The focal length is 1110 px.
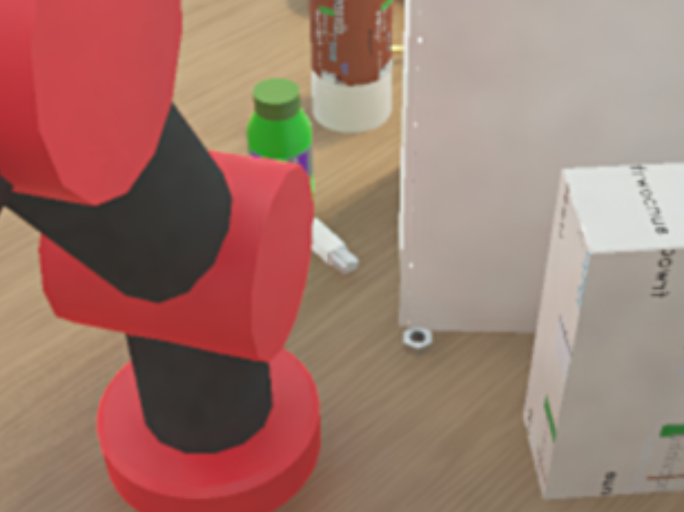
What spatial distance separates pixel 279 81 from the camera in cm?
72.6

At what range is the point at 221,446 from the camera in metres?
0.56

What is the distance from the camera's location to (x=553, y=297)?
0.54 m

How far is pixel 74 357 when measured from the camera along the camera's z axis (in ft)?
2.20

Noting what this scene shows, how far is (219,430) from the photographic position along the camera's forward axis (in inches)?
21.90

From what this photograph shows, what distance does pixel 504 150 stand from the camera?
1.945 feet

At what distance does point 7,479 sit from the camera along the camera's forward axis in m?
0.60

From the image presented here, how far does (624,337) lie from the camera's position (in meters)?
0.50
